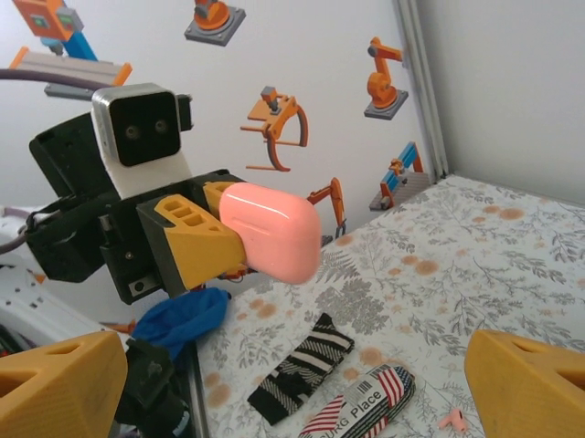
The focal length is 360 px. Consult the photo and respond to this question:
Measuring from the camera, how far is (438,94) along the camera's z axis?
89.6 centimetres

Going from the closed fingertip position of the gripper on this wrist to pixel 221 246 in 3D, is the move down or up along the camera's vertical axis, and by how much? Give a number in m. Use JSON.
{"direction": "up", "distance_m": 0.020}

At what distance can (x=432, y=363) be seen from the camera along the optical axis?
47.1cm

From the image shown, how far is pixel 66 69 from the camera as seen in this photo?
2.035ft

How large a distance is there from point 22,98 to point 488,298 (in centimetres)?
82.4

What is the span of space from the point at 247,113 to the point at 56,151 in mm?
523

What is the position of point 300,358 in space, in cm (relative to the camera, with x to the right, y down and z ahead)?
(1.0, 21.3, 54.5)

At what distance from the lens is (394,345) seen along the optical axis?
52.0 cm

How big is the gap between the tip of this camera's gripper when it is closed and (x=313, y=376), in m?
0.46

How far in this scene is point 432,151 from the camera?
36.73 inches

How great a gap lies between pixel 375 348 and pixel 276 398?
0.521 ft

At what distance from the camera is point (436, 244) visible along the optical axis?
683 millimetres

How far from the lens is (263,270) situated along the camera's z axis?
177 millimetres

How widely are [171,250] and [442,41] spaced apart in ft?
2.80

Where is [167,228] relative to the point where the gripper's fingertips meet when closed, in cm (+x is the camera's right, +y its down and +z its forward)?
(-6.5, -2.9, 9.0)

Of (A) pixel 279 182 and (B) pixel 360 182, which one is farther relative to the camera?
(B) pixel 360 182

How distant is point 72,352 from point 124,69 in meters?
0.70

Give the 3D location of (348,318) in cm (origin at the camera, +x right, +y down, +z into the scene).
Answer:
(9.2, 16.8, 59.9)

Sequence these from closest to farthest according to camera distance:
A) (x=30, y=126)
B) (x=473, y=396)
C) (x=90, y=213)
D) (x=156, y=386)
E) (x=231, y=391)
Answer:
(x=473, y=396)
(x=90, y=213)
(x=156, y=386)
(x=231, y=391)
(x=30, y=126)

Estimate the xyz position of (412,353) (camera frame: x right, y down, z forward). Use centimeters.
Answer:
(16.5, 18.8, 49.6)

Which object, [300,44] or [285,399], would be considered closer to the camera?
[285,399]

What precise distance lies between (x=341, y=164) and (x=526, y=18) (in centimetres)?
44.0

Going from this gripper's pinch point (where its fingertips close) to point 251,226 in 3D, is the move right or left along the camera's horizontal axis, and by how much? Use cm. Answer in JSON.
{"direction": "left", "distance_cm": 2.0}

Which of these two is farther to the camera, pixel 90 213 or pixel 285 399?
pixel 285 399

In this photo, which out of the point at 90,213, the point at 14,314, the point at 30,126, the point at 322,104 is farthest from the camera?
the point at 322,104

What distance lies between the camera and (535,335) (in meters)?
0.45

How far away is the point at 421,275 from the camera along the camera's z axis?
62.4 cm
